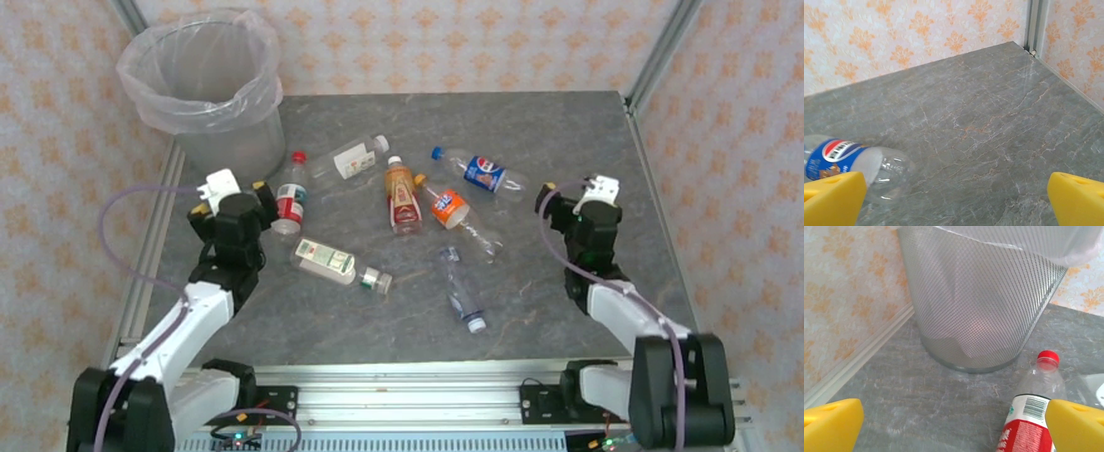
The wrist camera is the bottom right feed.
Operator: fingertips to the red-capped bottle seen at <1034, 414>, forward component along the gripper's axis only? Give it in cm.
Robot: about 8.4 cm
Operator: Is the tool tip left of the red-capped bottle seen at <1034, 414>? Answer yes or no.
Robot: yes
